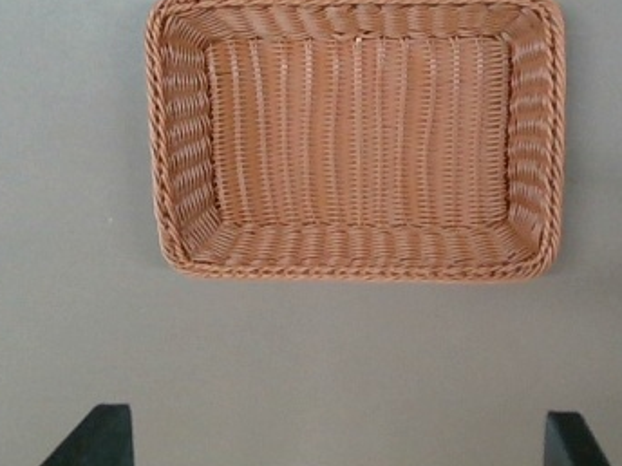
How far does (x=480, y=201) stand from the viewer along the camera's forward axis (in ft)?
2.077

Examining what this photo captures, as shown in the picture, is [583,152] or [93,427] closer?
[93,427]

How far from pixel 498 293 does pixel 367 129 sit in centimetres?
19.9

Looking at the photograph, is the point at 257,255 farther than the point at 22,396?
No

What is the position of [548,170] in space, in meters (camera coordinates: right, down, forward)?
(0.196, -0.051, 0.560)

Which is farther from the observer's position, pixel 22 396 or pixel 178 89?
pixel 22 396

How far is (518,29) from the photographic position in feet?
1.879

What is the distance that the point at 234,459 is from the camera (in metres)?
0.734

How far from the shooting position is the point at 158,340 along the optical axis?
2.344 ft

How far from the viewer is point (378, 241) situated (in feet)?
2.091

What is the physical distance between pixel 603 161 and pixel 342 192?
0.791 ft

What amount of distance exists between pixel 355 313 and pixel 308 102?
20.6cm

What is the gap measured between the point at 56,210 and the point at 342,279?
0.289 metres

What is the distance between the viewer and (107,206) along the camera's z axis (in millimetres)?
689

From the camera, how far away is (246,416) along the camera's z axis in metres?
0.721

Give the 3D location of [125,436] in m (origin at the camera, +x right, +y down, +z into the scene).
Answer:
(-0.039, 0.043, 0.156)

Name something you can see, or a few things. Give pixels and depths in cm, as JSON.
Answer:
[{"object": "brown wicker basket", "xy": [355, 270], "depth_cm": 60.9}]

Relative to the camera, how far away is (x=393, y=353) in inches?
26.96
